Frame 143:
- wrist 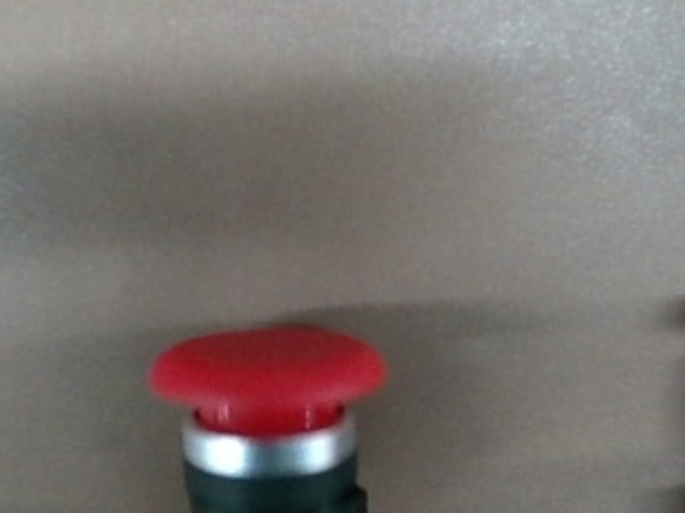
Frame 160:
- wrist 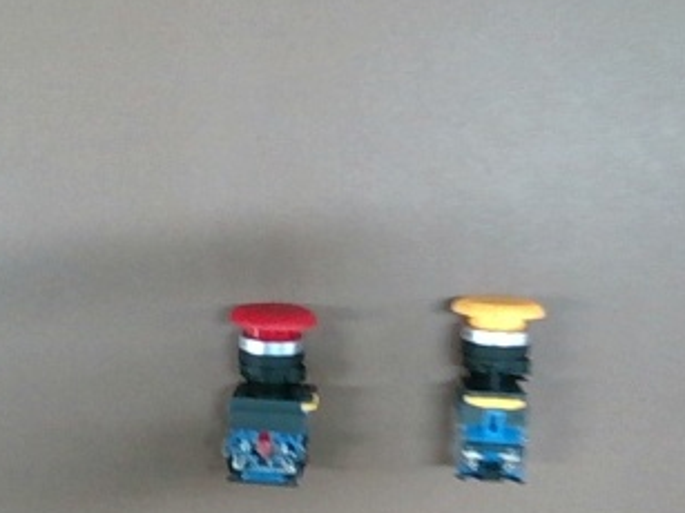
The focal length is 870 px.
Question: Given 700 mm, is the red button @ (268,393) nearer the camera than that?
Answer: Yep.

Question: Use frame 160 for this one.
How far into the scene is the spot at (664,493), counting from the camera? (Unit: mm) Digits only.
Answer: 389

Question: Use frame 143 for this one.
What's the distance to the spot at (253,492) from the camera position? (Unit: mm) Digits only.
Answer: 139

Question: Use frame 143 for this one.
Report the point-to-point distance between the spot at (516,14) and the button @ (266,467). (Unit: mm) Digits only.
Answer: 86

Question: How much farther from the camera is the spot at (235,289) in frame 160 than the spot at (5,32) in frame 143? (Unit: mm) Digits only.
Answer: 239

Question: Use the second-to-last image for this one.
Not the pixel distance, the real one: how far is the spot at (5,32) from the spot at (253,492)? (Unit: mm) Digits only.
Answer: 92

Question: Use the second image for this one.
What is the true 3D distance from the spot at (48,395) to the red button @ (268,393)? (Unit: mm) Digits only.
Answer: 112

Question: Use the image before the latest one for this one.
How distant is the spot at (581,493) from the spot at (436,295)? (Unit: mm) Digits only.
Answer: 48

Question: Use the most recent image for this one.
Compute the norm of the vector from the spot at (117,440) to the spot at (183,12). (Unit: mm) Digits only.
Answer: 198

